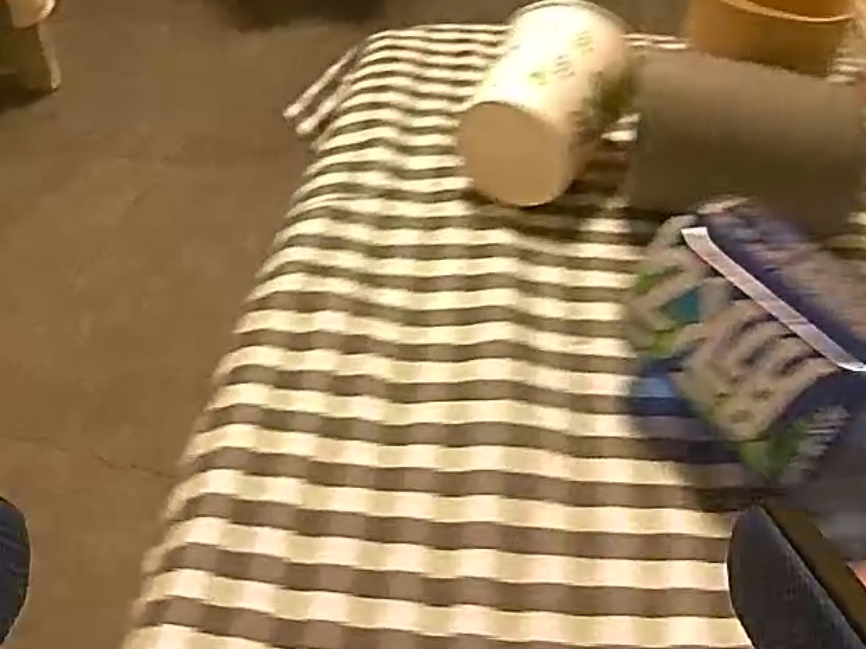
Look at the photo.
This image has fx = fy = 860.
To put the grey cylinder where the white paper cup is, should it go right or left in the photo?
left
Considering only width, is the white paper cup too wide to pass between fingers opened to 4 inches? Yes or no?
no
